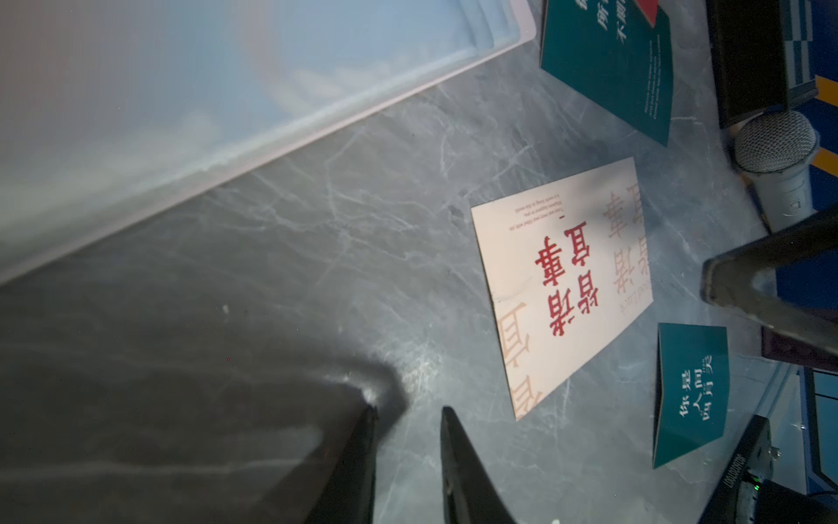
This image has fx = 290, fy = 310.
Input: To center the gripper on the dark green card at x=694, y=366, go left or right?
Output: right
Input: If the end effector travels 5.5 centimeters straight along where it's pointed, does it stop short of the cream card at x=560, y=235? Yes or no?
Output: yes
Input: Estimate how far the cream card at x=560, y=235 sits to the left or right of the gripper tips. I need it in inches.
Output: right 3.0 inches
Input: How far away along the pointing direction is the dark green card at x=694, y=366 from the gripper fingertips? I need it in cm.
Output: about 10.8 centimeters
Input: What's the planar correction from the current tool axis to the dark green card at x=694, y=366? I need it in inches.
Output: right 8.9 inches / down 3.5 inches
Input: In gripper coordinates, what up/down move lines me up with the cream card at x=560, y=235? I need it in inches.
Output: up 1.2 inches
